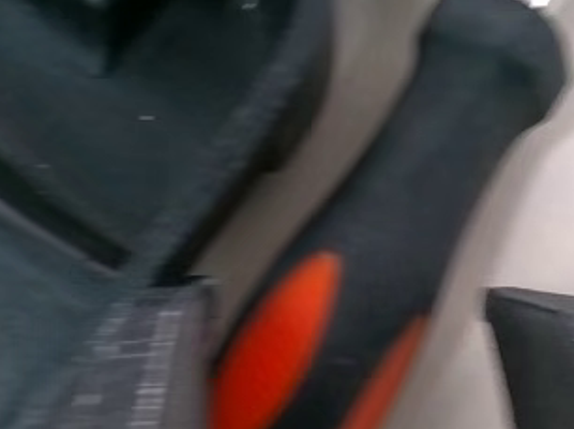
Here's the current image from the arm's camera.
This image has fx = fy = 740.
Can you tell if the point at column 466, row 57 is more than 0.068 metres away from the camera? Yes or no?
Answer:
yes
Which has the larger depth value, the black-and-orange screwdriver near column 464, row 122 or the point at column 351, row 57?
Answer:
point at column 351, row 57
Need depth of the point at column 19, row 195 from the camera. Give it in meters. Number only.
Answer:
0.109
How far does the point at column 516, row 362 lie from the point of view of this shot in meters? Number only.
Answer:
0.086
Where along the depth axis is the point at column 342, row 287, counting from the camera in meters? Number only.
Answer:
0.097
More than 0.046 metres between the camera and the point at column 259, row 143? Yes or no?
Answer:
yes
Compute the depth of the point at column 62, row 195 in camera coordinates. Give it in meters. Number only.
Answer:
0.113
